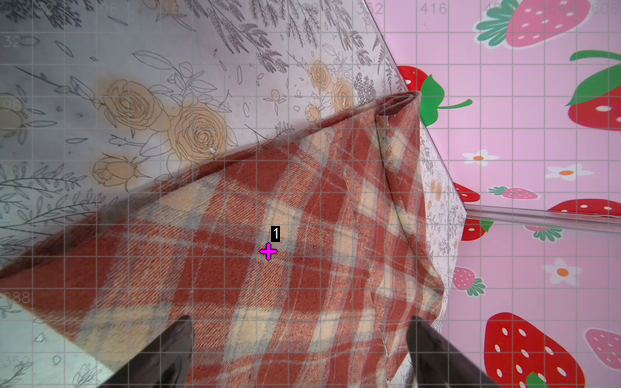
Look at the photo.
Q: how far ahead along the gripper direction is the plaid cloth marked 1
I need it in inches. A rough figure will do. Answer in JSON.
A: {"answer_in": 4}
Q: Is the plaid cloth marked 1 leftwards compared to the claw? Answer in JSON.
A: {"answer": true}
